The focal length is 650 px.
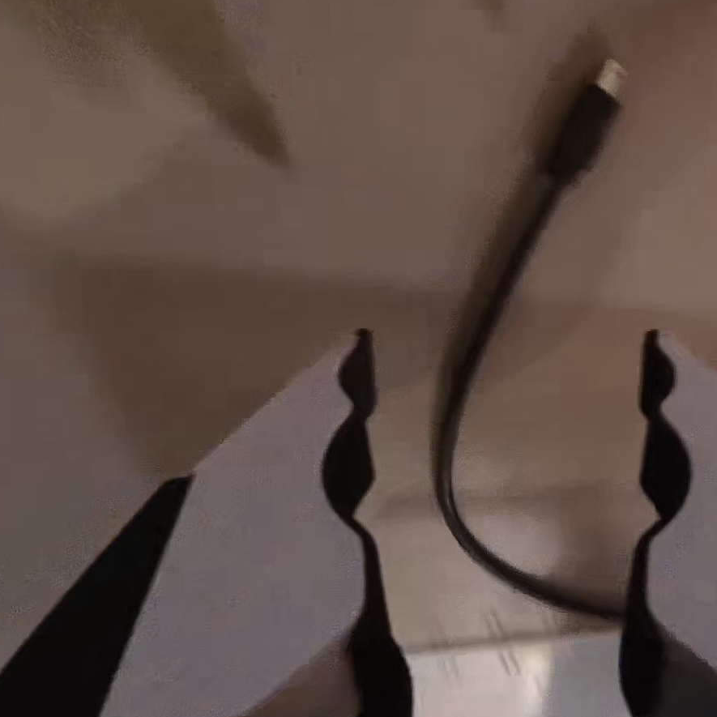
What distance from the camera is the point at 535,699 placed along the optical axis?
25.0 centimetres

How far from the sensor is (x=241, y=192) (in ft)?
0.564

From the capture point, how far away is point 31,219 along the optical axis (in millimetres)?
171

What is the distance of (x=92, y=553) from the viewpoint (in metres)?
0.207

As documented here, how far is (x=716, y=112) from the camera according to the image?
17.0 cm

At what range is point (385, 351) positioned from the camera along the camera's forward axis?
191 millimetres

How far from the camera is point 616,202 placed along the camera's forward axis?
0.178 m

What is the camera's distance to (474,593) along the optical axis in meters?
0.231

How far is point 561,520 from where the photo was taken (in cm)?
22.2
